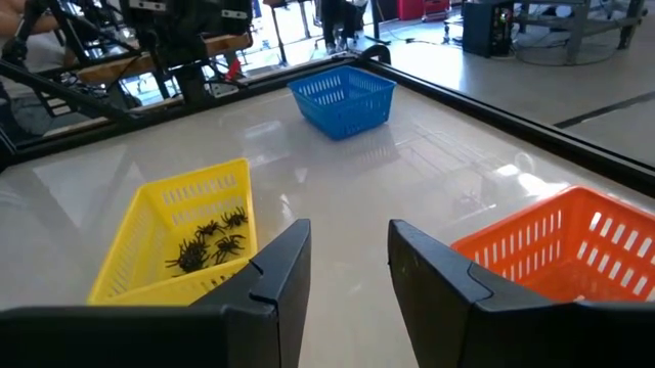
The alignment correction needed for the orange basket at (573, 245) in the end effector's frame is 16.5 centimeters right and 6.9 centimeters down.
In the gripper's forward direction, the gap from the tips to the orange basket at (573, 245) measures 10.7 centimeters.
